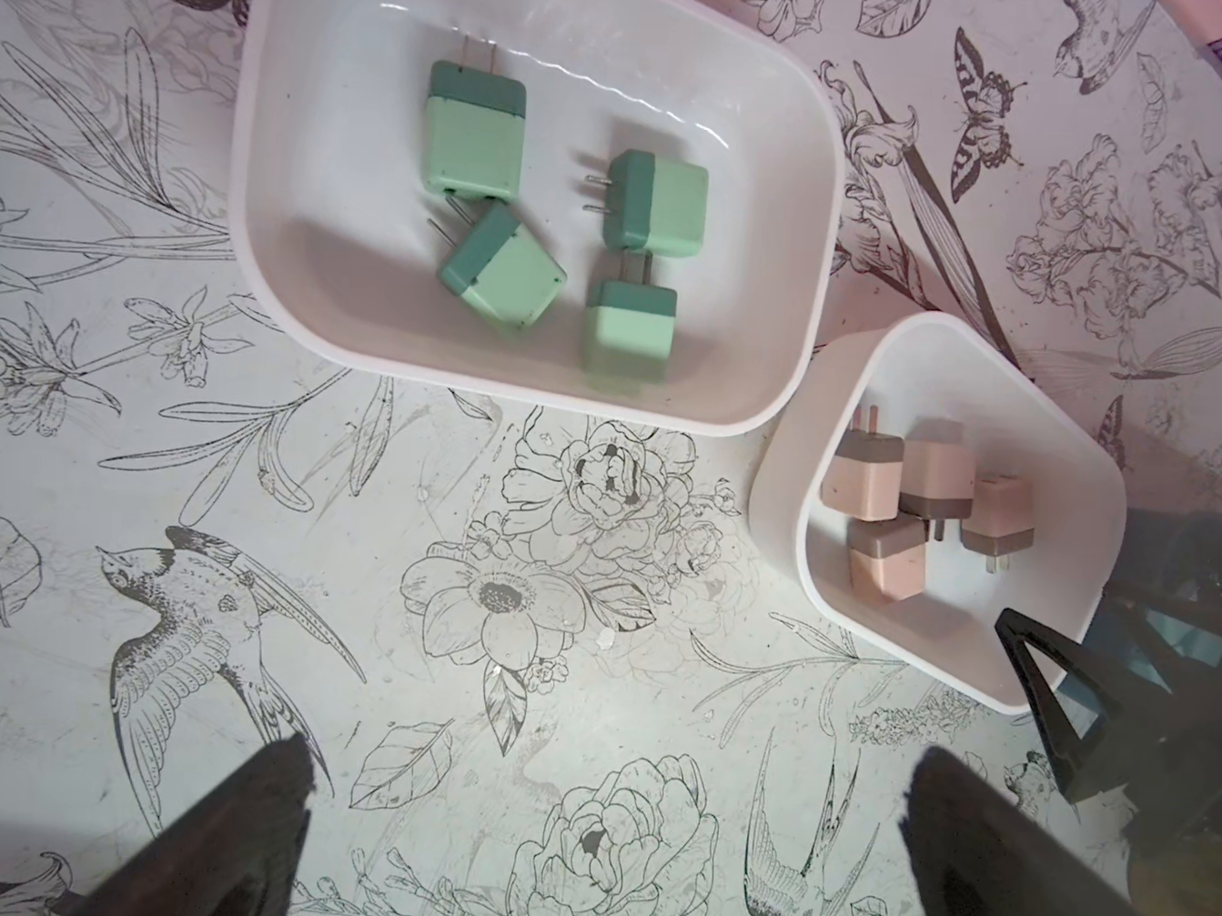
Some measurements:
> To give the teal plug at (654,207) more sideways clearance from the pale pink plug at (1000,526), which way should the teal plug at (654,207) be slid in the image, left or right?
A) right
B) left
B)
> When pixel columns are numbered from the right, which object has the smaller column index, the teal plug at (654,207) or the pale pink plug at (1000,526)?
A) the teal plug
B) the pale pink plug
B)
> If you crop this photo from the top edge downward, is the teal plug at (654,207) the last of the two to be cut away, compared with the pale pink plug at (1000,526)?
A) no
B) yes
A)
